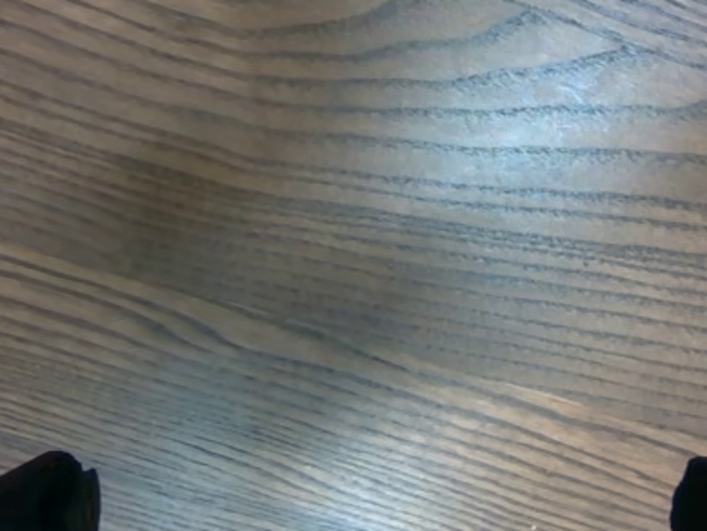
which one is more distant the spot at pixel (69, 84) or the spot at pixel (66, 479)
A: the spot at pixel (66, 479)
B: the spot at pixel (69, 84)
Answer: B
Could you work out the distance between the spot at pixel (66, 479) and the spot at pixel (69, 84)?
A: 22 cm
B: 14 cm
C: 33 cm
Answer: B
From the camera, how far is the spot at pixel (433, 220)?
A: 71 cm
B: 37 cm
C: 20 cm
D: 134 cm
Answer: C
Tell me the distance between the camera and the spot at pixel (695, 188).
A: 10 cm
B: 37 cm
C: 5 cm
D: 19 cm
Answer: D
How much distance separates the camera from the spot at pixel (311, 433)?
A: 44 cm
B: 182 cm
C: 89 cm
D: 22 cm
Answer: D
